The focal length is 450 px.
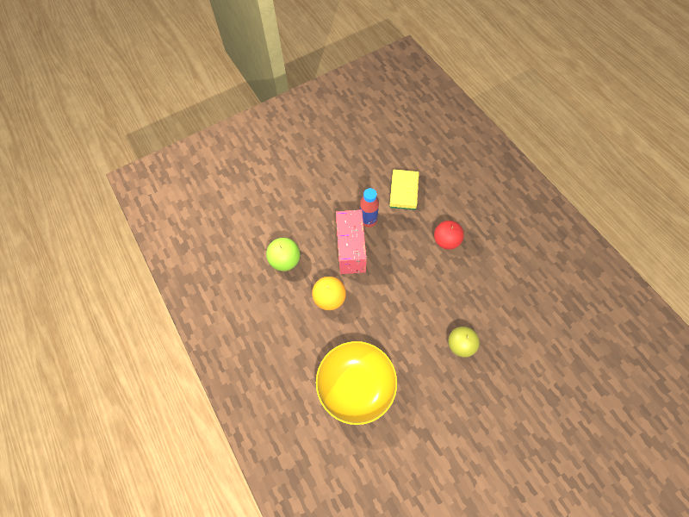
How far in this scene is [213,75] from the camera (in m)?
2.481

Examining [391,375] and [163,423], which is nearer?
[391,375]

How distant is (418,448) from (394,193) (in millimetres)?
601

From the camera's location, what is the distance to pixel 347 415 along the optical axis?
930 millimetres

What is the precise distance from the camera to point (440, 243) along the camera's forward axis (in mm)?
1068

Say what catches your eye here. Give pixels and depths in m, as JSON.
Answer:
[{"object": "sponge", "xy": [404, 189], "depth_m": 1.149}, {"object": "bottle", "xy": [369, 208], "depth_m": 1.053}, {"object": "box", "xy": [350, 241], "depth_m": 1.028}, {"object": "bowl", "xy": [356, 383], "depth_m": 0.972}]

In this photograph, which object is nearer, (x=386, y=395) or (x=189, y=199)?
(x=386, y=395)

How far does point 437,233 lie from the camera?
106.6 cm

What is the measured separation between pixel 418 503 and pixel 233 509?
3.282ft

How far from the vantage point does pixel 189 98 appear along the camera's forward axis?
2414 mm

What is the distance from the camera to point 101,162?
225.1cm

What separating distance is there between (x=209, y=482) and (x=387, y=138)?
137.0cm

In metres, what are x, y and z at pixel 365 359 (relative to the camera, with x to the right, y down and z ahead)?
(0.046, 0.223, 0.985)

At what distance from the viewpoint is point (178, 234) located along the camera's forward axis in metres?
1.136

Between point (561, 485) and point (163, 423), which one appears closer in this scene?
point (561, 485)

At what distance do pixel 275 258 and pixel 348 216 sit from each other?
0.198m

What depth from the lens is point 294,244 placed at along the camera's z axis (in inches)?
41.36

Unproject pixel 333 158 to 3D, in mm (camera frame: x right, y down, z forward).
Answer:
(-29, -272, 1223)
